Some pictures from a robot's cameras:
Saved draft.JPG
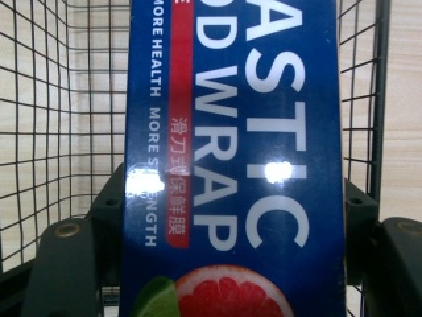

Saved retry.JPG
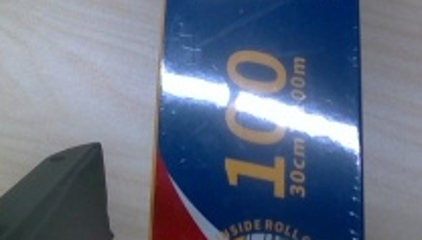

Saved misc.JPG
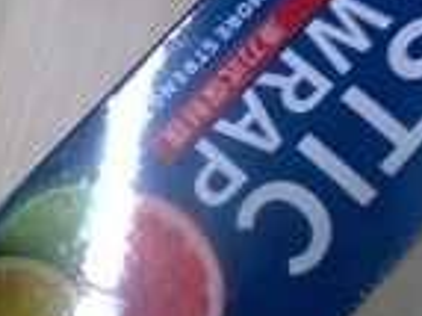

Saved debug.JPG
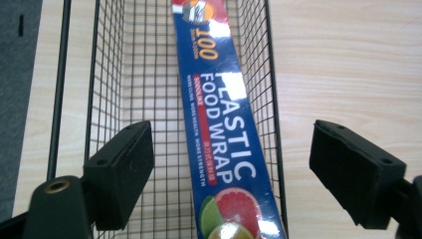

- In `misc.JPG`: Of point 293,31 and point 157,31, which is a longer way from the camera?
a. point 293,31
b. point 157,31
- b
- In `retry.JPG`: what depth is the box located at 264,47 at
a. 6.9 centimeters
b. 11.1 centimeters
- b
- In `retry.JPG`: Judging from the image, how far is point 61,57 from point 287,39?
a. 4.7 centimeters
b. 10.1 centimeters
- b
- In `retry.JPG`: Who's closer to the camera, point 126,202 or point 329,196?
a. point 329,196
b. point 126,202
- a
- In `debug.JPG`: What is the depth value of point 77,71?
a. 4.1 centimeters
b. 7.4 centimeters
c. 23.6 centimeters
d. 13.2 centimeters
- c
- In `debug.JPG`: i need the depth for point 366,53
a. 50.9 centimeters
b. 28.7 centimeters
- b
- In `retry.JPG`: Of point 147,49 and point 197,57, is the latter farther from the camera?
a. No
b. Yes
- a
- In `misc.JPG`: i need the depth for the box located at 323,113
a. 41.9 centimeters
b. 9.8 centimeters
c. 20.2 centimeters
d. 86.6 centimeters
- b
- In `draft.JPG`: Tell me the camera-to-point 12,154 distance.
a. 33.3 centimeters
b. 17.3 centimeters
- b
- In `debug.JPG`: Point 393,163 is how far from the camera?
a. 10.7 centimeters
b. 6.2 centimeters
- b
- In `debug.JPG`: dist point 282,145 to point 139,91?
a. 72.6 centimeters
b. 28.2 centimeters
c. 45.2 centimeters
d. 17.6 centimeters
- d
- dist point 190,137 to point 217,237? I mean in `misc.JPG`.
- 1.6 centimeters
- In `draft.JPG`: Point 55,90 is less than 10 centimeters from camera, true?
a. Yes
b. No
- b
